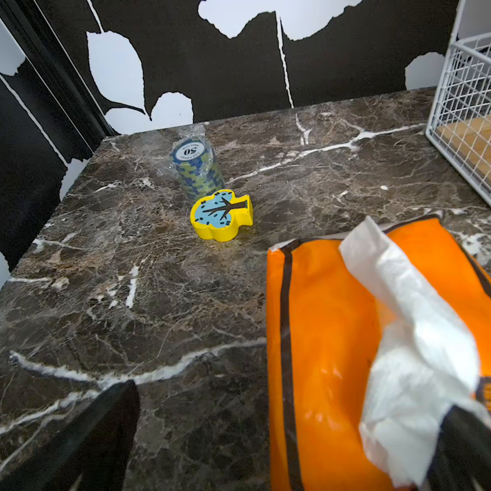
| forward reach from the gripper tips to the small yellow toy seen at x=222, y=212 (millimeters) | 164 |
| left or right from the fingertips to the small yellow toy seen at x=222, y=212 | left |
